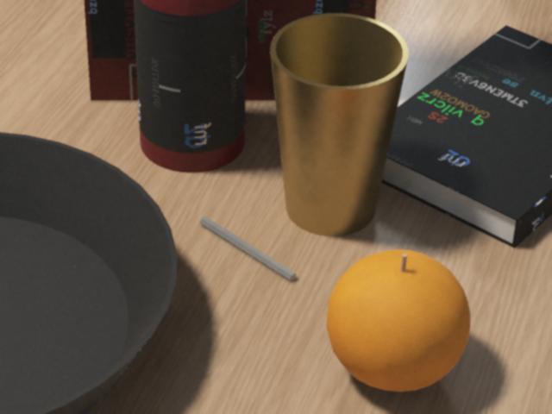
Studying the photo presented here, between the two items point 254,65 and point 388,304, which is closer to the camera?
point 388,304

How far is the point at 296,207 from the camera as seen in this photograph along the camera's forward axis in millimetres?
895

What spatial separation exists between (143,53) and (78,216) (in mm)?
103

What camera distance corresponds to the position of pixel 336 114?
0.832 meters

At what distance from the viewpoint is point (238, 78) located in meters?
0.919

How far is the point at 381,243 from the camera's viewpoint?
0.895 m

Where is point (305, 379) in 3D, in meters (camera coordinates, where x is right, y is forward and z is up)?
(0.016, 0.809, -0.090)

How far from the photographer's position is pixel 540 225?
0.911 meters

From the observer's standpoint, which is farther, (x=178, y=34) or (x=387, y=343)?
(x=178, y=34)

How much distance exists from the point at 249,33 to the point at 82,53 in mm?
135

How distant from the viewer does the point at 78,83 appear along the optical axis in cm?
101.4

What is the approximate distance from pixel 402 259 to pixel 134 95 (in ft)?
0.958

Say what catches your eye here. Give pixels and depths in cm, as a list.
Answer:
- cup (335, 119): 83.5 cm

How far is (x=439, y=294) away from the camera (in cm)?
76.8

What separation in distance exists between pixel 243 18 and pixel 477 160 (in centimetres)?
16.3

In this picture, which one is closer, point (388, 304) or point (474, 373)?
point (388, 304)

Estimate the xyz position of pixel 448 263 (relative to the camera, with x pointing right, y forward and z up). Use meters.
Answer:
(0.098, 0.882, -0.032)

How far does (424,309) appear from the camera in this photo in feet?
2.498
